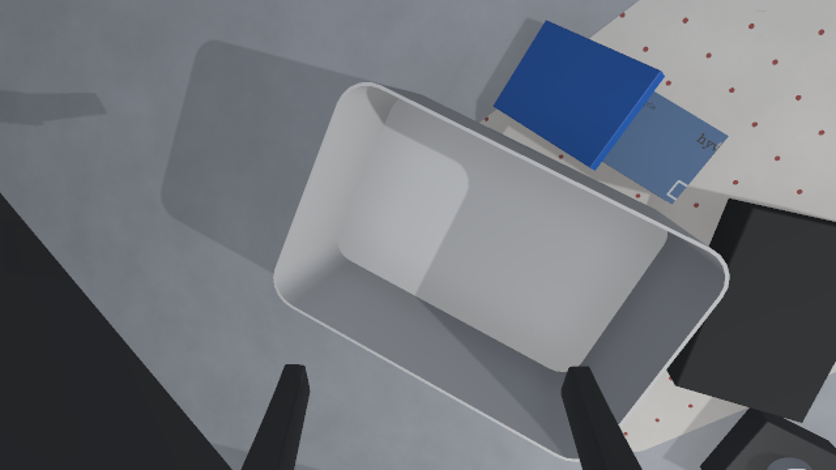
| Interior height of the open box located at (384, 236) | 9.4 cm |
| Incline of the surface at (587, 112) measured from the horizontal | 31 degrees |
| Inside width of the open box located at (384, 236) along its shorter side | 13.9 cm |
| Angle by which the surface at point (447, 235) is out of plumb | 90 degrees |
